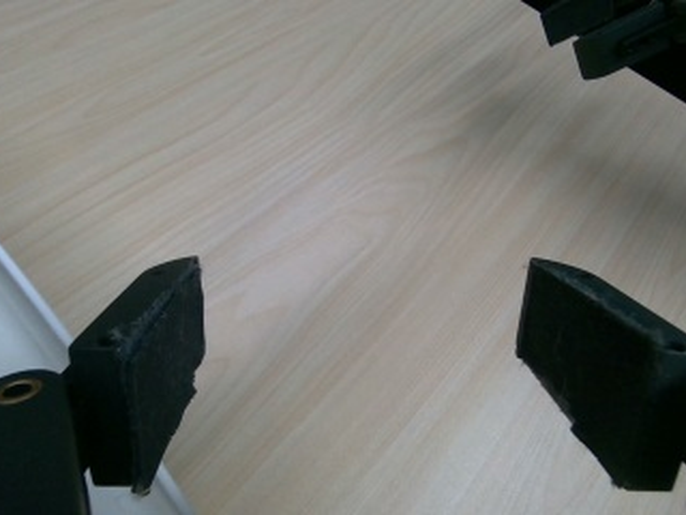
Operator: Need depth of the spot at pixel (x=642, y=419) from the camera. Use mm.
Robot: about 71 mm
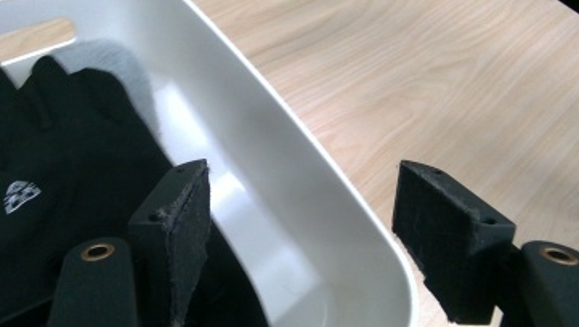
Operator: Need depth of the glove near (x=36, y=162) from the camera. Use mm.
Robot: about 157 mm
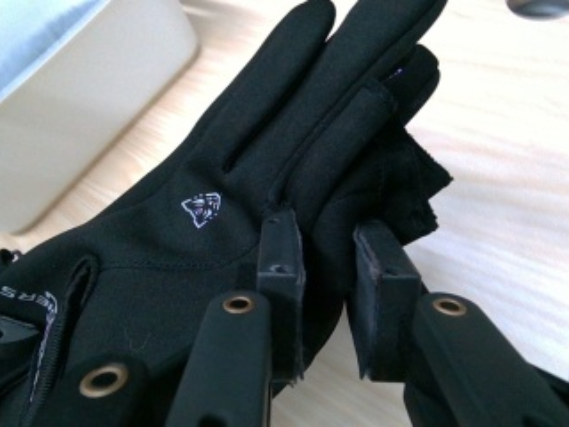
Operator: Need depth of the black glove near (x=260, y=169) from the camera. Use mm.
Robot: about 107 mm
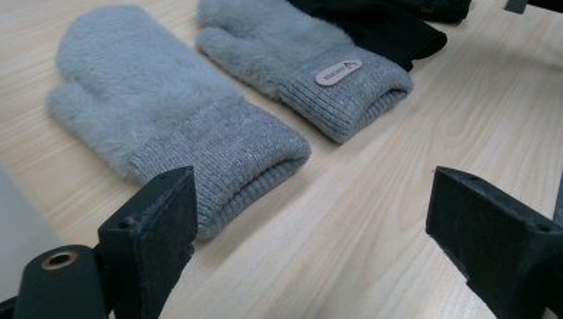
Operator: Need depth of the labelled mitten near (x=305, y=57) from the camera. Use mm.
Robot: about 234 mm
